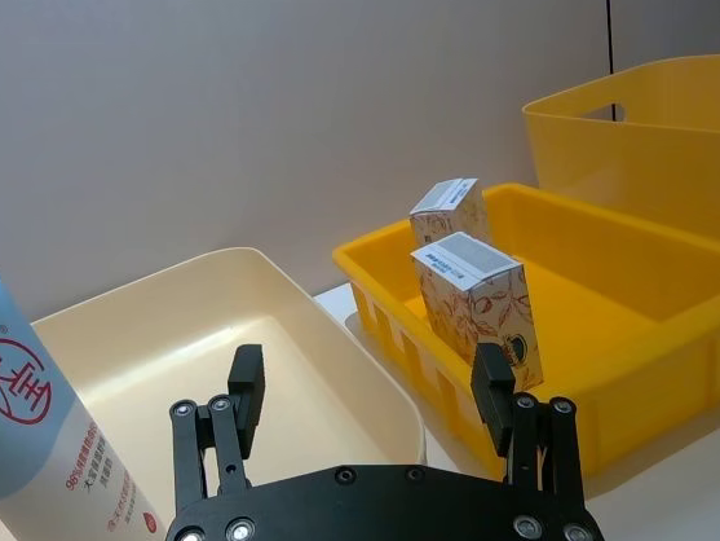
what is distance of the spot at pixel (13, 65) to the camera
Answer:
36.3cm
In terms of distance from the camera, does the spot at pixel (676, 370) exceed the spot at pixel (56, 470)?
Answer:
Yes
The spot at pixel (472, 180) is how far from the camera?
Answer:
38.2cm
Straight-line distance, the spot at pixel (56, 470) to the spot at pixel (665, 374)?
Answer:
26.8cm
